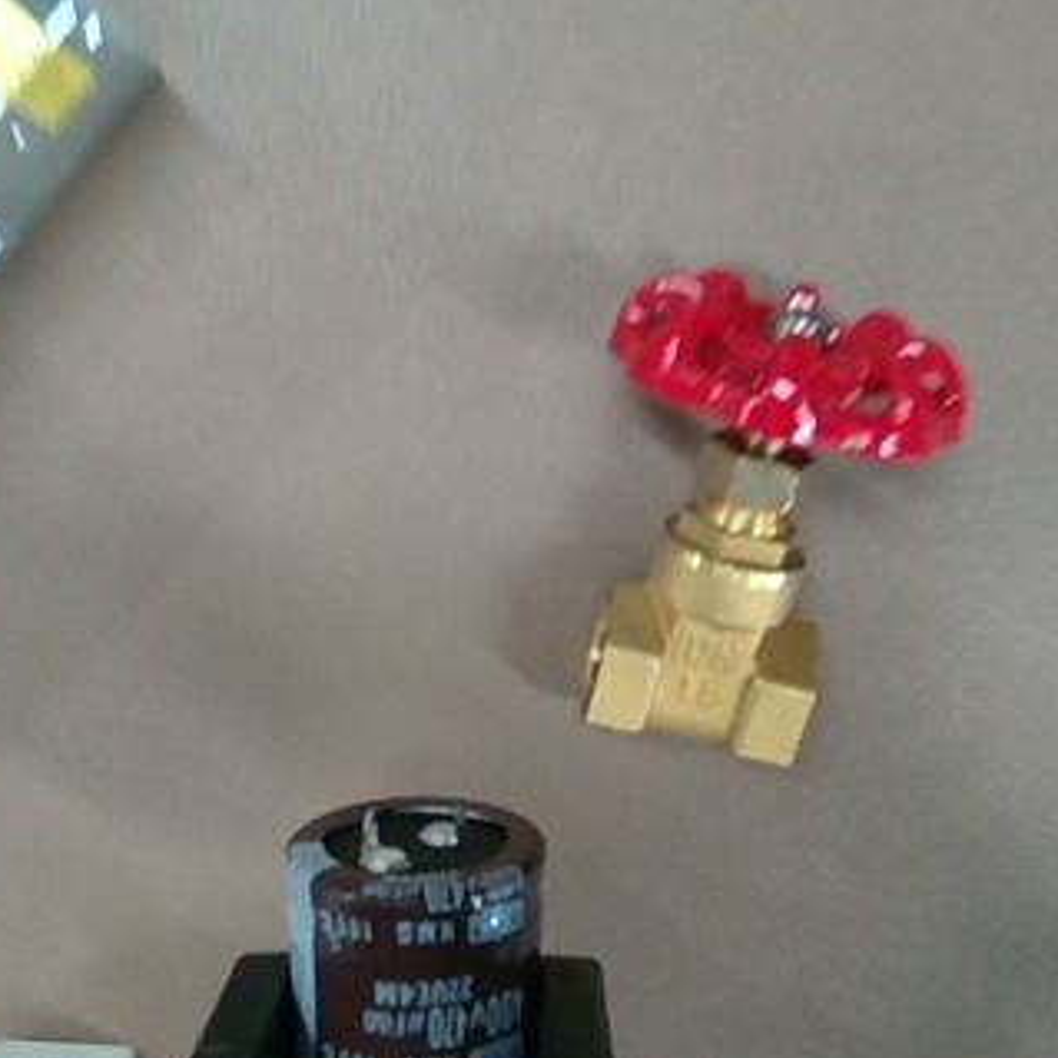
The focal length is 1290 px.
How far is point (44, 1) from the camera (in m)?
0.187
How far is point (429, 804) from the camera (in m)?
0.161
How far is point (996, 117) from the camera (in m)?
0.207
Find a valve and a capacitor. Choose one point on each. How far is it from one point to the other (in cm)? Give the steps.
Valve: pixel (708, 661), depth ≈ 20.0 cm
Capacitor: pixel (419, 1023), depth ≈ 13.7 cm
Difference across the image ≈ 5.4 cm
Depth difference = 20.0 - 13.7 = 6.3 cm
Total distance = √(difference across the image² + depth difference²) = √(5.4² + 6.3²) = 8.3 cm
